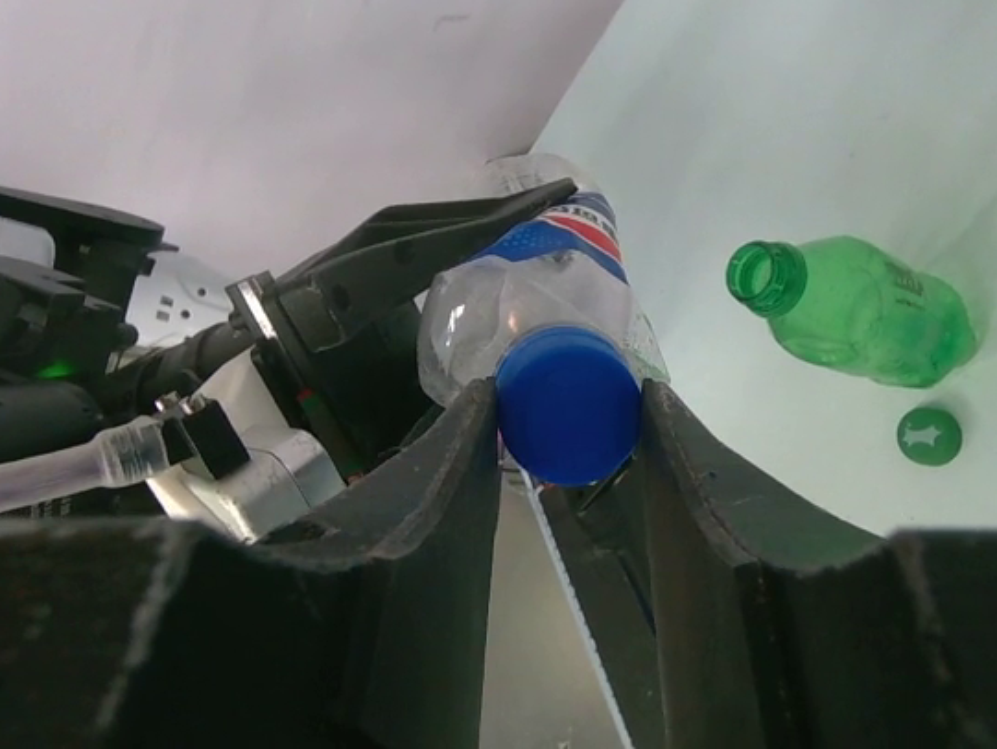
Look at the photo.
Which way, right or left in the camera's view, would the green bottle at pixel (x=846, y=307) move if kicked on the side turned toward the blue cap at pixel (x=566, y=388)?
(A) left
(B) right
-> (B)
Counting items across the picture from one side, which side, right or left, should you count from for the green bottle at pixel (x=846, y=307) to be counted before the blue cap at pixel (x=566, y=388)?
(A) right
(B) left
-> (A)
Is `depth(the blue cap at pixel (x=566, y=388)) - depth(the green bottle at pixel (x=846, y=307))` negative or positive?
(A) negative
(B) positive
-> (A)
